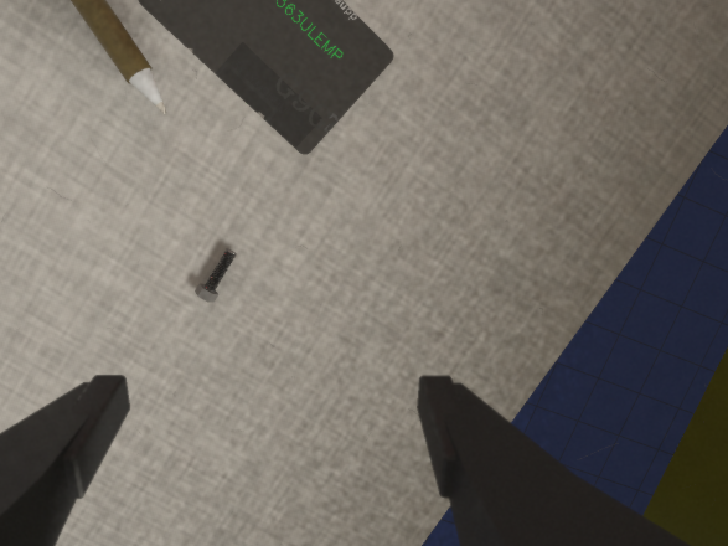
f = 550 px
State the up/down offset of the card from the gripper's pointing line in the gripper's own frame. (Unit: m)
0.070 m up.

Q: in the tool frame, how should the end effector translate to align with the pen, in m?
0.066 m left; 0.074 m up.

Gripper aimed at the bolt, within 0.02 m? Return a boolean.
False

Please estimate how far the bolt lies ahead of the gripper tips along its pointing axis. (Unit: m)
Approximately 0.105 m.

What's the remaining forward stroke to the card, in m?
Approximately 0.130 m.

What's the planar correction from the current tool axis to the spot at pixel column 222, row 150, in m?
0.029 m left; 0.030 m up.

